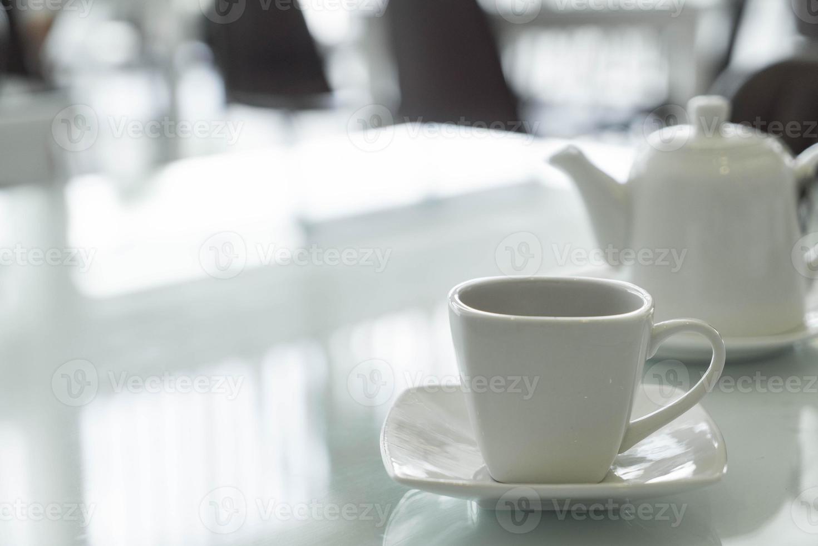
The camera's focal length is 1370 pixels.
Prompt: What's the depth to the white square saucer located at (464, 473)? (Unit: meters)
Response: About 0.563 m.

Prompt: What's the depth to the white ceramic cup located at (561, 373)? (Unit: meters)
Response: About 0.529 m.

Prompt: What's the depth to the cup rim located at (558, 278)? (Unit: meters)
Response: About 0.573 m.

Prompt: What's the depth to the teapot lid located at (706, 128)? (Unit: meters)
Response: About 0.714 m.

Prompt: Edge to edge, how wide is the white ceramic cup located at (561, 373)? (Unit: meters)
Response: 0.080 m

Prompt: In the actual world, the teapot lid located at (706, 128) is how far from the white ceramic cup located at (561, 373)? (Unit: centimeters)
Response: About 23.8 cm.

